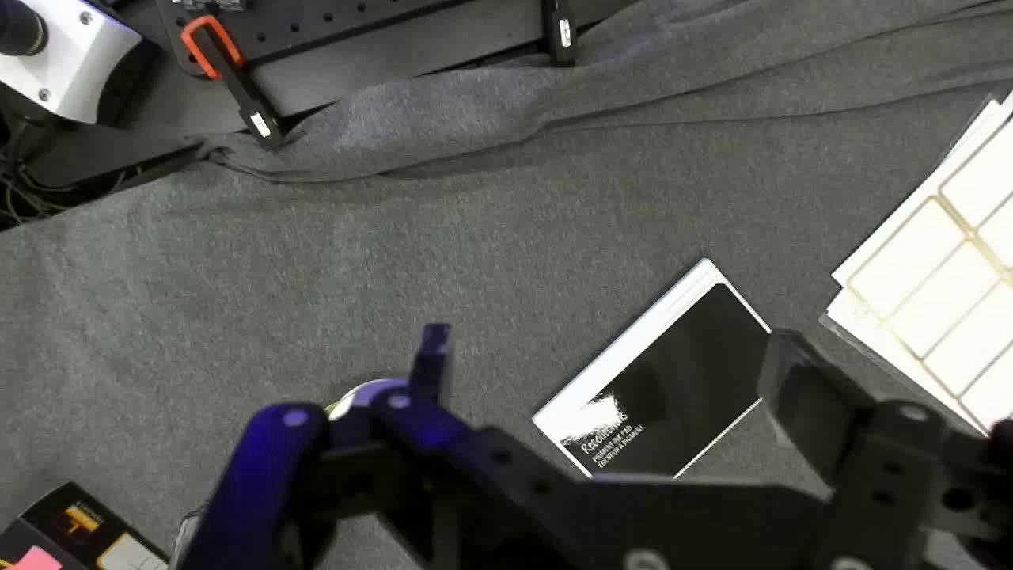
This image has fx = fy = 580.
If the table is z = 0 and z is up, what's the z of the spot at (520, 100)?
1.6 centimetres.
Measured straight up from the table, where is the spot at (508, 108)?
1.6 centimetres.
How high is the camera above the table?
46.9 centimetres.
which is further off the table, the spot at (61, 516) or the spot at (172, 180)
The spot at (61, 516).
